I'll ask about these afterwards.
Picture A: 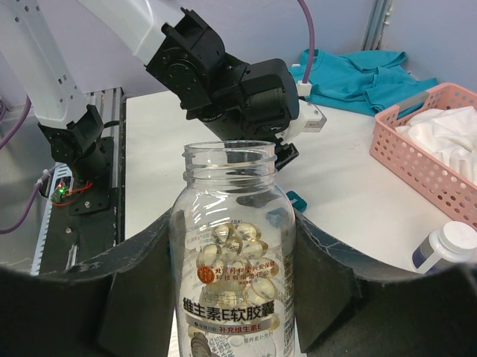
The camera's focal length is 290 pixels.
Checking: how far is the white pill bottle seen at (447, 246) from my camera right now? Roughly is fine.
35 cm
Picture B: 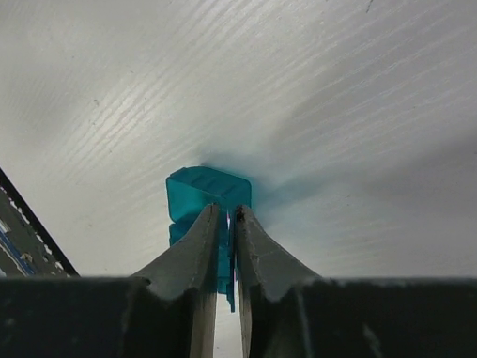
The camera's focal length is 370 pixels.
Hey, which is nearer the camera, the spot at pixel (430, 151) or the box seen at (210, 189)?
the spot at pixel (430, 151)
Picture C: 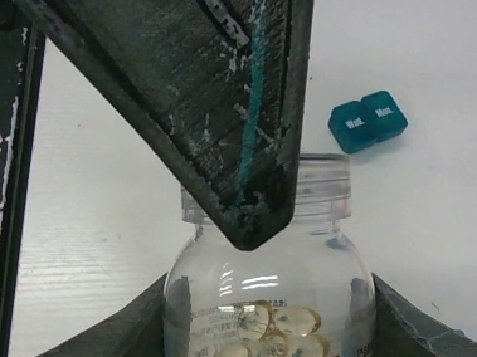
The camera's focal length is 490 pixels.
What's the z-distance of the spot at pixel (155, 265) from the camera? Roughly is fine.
36 cm
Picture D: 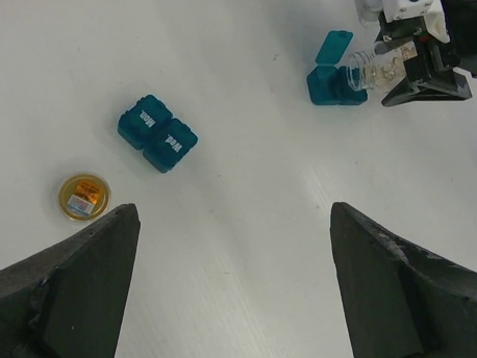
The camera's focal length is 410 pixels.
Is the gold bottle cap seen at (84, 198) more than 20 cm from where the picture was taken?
yes
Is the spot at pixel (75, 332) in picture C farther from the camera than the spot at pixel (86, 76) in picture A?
no
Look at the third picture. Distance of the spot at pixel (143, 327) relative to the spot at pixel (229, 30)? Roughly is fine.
6 cm
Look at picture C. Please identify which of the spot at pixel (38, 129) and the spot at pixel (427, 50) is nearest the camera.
the spot at pixel (38, 129)
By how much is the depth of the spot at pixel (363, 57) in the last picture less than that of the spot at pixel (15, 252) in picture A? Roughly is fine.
8 cm
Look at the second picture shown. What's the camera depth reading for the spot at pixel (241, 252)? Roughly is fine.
12 cm
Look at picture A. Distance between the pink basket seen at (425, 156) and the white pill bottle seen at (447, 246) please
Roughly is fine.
16 cm
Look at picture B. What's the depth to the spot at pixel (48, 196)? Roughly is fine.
28 cm
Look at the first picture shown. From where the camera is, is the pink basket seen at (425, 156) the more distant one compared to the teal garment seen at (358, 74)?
no
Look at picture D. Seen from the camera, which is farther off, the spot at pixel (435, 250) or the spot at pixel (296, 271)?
the spot at pixel (435, 250)
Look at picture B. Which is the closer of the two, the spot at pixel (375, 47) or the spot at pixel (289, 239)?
the spot at pixel (375, 47)
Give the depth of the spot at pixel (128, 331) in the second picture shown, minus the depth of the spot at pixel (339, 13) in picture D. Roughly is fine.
-43 cm
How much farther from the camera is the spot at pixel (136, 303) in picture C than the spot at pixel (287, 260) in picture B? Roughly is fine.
2 cm
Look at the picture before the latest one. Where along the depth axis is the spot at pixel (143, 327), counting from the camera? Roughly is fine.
10 cm
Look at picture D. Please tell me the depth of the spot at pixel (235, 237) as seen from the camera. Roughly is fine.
35 cm
